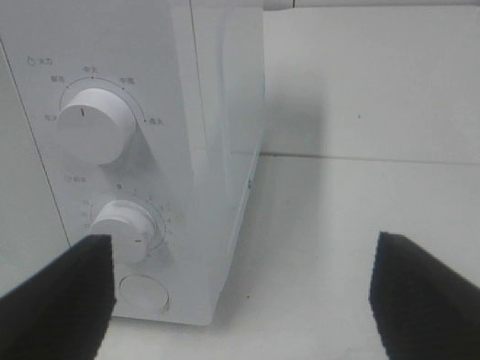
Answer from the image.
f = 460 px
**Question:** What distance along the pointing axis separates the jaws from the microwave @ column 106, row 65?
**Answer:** ~13.2 centimeters

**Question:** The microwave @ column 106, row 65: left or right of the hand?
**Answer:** left

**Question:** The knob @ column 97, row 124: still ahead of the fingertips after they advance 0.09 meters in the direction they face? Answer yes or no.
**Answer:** yes

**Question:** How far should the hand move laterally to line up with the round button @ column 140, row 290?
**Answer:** left: 6.7 centimeters

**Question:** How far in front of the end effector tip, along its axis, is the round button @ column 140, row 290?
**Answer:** ~16.4 centimeters

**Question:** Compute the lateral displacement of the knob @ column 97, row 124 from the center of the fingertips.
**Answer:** left: 7.1 centimeters

